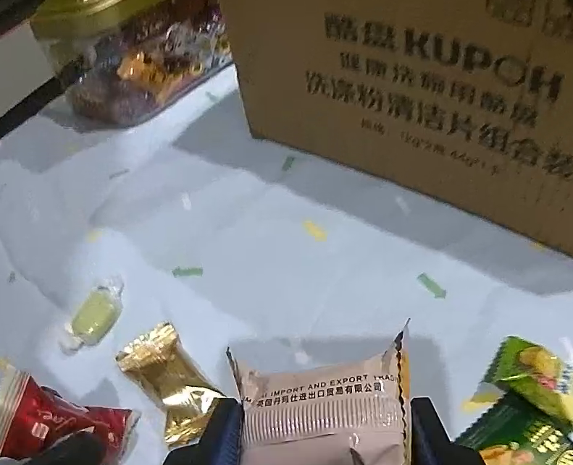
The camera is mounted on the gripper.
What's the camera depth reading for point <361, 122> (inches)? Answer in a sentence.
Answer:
Seen from the camera, point <361, 122> lies at a depth of 8.5 inches.
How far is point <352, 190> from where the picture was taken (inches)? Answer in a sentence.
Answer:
Point <352, 190> lies at roughly 9.3 inches from the camera.
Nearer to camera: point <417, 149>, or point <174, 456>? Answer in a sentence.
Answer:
Of point <417, 149> and point <174, 456>, the shallower in depth is point <174, 456>.
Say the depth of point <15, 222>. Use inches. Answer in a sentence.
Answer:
Measured from the camera, point <15, 222> is 10.6 inches away.
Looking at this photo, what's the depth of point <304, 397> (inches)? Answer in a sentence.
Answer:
Looking through the camera, point <304, 397> is about 4.1 inches away.
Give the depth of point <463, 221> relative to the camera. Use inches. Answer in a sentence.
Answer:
Point <463, 221> appears at a camera distance of 8.3 inches.
